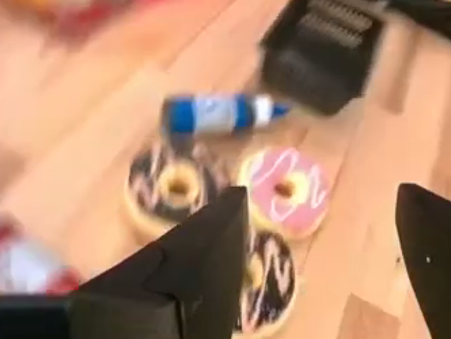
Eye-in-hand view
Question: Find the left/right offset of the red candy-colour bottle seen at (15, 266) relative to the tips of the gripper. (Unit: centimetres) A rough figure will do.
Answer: left: 17 cm

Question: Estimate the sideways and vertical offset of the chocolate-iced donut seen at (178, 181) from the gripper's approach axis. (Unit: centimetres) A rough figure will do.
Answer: left: 10 cm and down: 10 cm

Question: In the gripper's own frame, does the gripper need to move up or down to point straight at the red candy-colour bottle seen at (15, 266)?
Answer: down

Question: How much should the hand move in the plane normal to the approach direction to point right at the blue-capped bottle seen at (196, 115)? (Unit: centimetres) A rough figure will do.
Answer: left: 9 cm and down: 7 cm

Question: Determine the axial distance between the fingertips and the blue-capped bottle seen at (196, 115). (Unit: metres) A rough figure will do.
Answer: 0.26 m

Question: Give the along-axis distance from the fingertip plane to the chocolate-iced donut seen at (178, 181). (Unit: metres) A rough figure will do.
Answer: 0.21 m

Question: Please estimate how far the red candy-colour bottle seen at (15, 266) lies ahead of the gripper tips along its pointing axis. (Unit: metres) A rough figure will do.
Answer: 0.12 m

